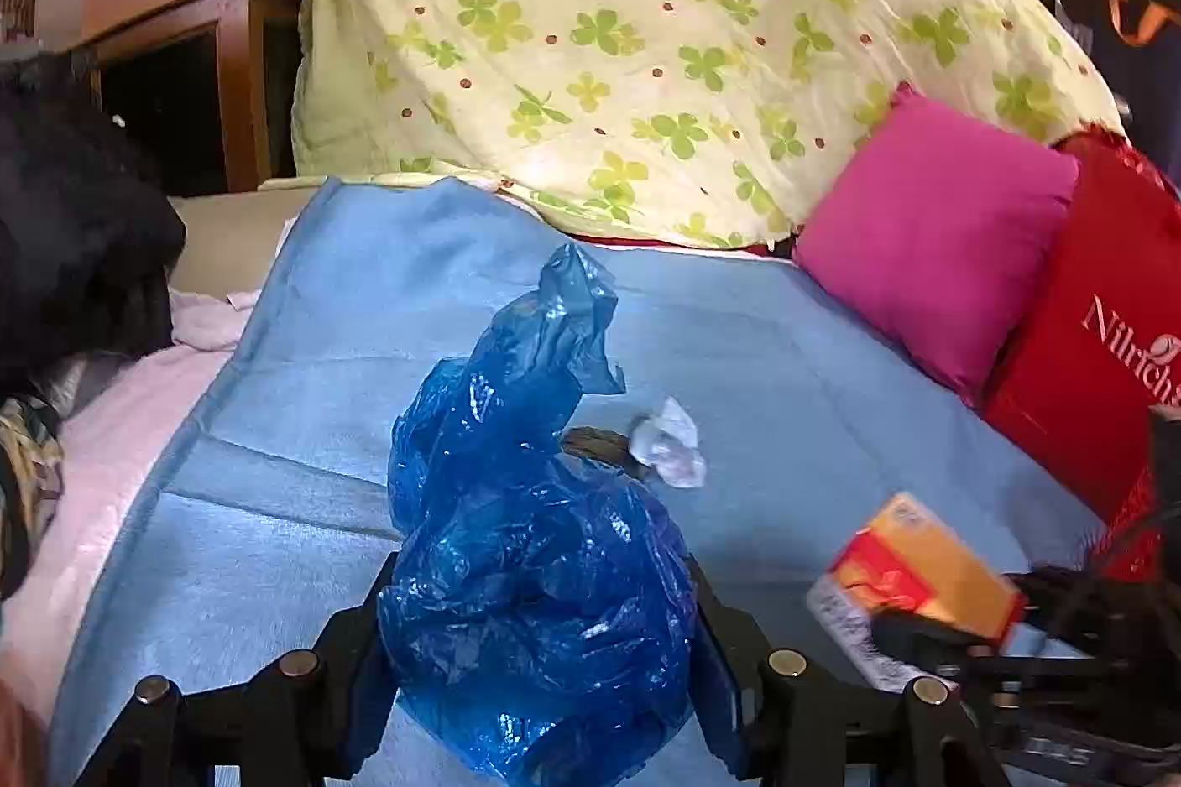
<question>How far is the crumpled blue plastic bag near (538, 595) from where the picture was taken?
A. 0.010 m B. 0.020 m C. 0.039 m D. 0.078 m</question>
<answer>D. 0.078 m</answer>
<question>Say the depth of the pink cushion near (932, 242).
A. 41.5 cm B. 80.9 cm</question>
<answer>A. 41.5 cm</answer>
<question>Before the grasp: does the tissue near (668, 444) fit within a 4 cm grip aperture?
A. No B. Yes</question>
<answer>A. No</answer>
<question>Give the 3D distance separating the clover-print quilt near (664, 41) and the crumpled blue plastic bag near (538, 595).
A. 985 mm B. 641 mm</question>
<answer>A. 985 mm</answer>
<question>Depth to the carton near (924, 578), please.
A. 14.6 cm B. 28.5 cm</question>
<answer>A. 14.6 cm</answer>
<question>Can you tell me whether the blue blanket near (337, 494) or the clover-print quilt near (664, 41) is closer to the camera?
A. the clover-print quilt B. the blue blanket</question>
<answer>B. the blue blanket</answer>
